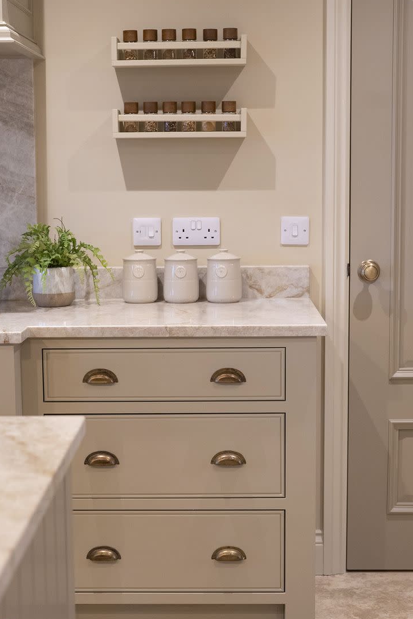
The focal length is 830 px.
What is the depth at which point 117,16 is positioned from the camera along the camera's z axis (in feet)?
9.21

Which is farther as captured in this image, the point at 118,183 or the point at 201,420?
the point at 118,183

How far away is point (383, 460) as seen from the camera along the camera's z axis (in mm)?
2934

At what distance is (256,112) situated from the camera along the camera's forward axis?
2.83 metres

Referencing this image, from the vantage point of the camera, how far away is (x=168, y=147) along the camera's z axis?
2.85m

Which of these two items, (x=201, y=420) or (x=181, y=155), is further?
(x=181, y=155)

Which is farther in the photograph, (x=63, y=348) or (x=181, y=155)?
(x=181, y=155)

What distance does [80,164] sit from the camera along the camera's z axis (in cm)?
287

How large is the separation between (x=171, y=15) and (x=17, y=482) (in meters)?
2.08

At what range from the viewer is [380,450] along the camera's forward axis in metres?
2.93

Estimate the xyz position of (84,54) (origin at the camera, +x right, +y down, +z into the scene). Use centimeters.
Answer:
(-42, -87, 282)

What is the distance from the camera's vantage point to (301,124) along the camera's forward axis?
283cm

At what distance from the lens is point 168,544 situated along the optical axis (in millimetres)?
2431

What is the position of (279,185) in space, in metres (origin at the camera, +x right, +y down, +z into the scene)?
(0.25, -0.43, 2.86)

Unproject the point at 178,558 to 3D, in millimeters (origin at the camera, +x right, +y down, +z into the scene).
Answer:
(-84, 735, 2435)

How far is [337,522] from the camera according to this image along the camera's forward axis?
9.66 ft

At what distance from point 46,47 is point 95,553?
168 centimetres

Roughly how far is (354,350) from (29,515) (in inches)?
79.9

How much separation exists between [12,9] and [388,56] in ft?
4.02

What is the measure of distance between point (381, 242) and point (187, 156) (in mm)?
729

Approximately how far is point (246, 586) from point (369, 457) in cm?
73
